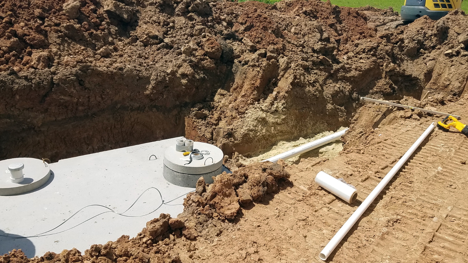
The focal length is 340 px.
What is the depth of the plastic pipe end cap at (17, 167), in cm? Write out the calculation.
Edges: (8, 167), (23, 166)
Real size: about 25.3 cm
Apparent size = sqrt((23 - 8)^2 + (167 - 166)^2) = 15 px
Depth = focal length * real size / apparent size = 340 * 25.3 / 15 = 573.5 cm
